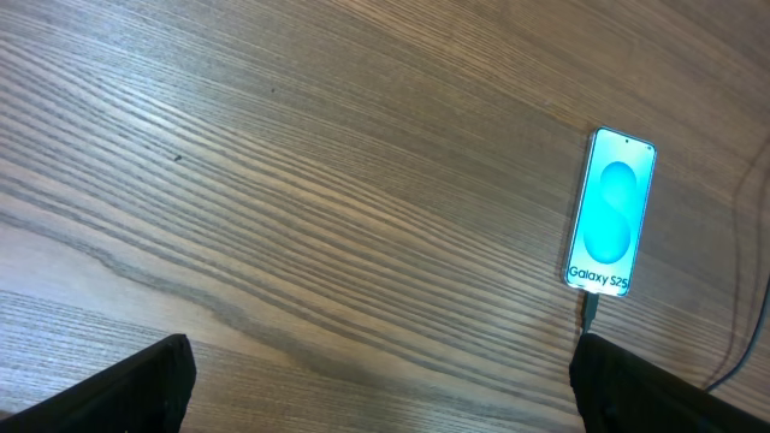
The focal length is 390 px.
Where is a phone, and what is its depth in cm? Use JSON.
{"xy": [603, 250], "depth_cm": 35.0}
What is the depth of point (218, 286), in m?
0.282
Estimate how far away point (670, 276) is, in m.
0.378
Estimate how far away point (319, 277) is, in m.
0.299
